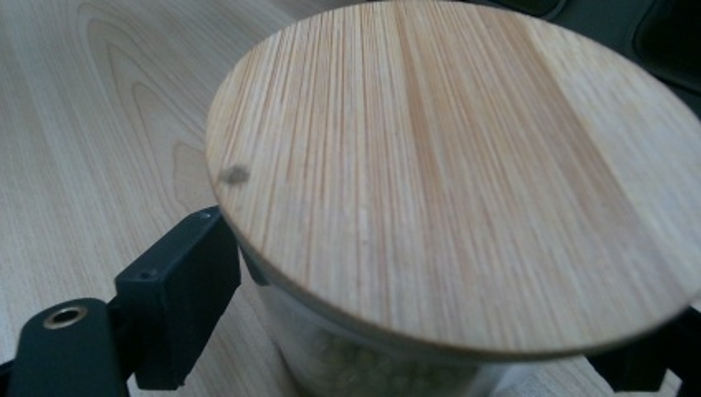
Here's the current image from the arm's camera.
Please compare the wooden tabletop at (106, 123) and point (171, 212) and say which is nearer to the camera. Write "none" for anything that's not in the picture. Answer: Looks like point (171, 212).
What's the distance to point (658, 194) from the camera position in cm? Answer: Somewhere near 5.2 cm.
